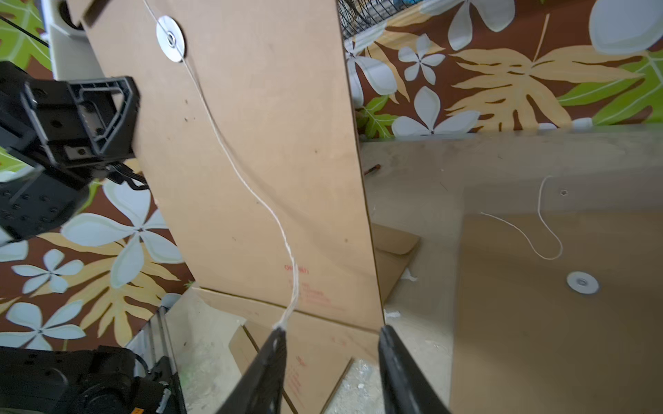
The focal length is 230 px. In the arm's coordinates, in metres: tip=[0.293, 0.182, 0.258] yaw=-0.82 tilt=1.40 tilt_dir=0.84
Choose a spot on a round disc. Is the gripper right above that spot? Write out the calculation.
Round disc: pixel (581, 281)
Spot straight below the gripper: below the image
Offset right in the image ≈ 0.186 m
Offset up in the image ≈ 0.115 m
Image right, in the arm's axes = (cos(yaw), sin(yaw)) = (cos(-0.82), sin(-0.82)) = (0.682, -0.731)
Image up, in the arm's axes = (-sin(yaw), cos(yaw)) = (0.731, 0.682)
Move = offset right · image right + offset up · image up = 0.186 · (0.682, -0.731) + 0.115 · (0.731, 0.682) = (0.211, -0.058) m
Target = tip + move = (0.293, 0.182) + (0.211, -0.058) = (0.504, 0.124) m
Length of the move = √(0.211² + (-0.058)²) = 0.219 m
Lined up (within 0.02 m)? 0.219 ≥ 0.02, so no
